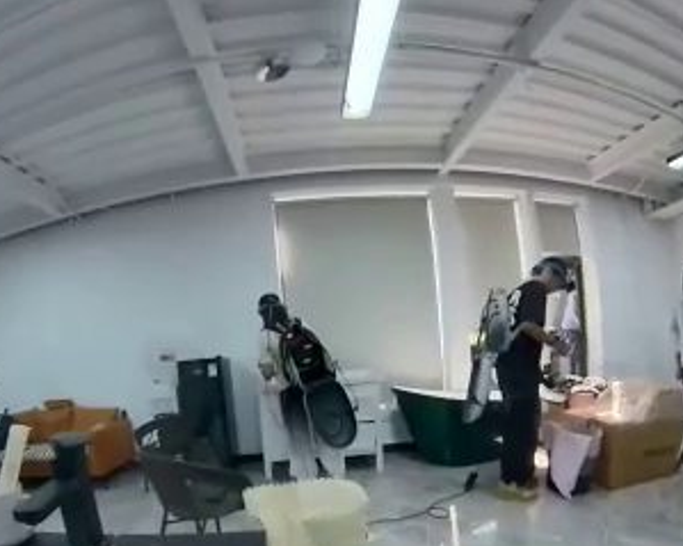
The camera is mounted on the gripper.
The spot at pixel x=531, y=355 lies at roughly 6.5ft from the camera.
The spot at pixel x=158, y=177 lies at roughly 10.4ft from the camera.
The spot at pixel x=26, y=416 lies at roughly 7.7ft from the camera.
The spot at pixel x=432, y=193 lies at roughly 12.0ft from the camera.
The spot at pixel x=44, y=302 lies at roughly 9.4ft from the camera.
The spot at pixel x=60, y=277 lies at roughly 9.7ft from the camera.
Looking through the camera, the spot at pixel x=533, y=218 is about 12.1ft away.
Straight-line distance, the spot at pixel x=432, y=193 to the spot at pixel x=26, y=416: 15.3ft.
